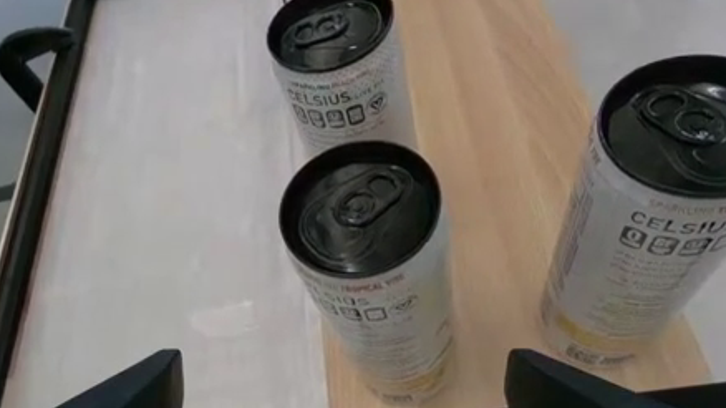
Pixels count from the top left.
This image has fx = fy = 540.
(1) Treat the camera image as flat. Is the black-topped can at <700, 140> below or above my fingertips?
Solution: above
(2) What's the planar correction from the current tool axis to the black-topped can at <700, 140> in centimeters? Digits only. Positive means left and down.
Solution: -11.2, -4.1
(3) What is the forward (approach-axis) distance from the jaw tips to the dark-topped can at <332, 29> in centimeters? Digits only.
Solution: 14.5
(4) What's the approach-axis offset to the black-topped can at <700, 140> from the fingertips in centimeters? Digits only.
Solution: 6.9
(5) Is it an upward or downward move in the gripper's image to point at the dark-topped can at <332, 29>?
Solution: up
